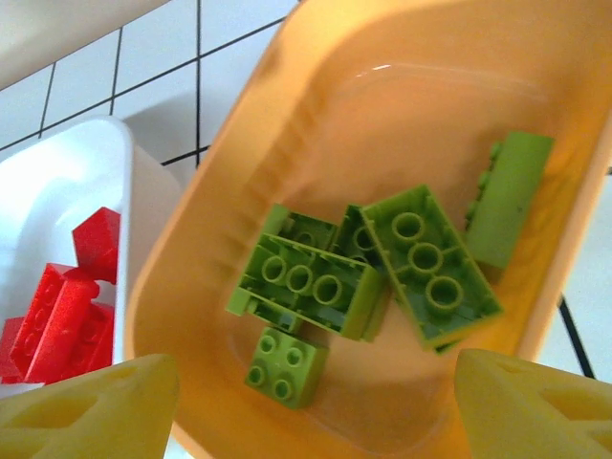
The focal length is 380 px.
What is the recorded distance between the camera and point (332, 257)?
16.7cm

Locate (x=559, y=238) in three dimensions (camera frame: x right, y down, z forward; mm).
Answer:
(83, 2, 123)

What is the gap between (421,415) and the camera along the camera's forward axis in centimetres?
17.4

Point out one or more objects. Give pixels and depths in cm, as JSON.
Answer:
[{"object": "white plastic tub", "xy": [115, 182], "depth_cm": 29.8}, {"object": "orange rounded plastic tub", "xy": [239, 143], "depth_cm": 20.3}, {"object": "red bricks", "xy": [58, 306], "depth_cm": 21.7}]

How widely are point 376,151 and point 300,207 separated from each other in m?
0.057

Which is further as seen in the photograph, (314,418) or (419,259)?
(314,418)

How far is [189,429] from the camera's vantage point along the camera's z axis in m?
0.150

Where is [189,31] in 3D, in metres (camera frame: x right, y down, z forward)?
(-0.108, -0.189, 0.350)

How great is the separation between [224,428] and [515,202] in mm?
158

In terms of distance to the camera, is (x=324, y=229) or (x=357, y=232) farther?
(x=324, y=229)

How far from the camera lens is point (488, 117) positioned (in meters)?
0.209

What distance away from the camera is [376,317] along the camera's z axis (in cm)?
17.7

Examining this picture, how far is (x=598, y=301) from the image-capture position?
6.52 inches

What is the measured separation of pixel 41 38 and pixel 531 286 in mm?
521

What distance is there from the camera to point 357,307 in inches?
6.15

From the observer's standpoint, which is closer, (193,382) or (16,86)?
(193,382)

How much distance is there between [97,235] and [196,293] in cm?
9.8

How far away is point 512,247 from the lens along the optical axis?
0.156m
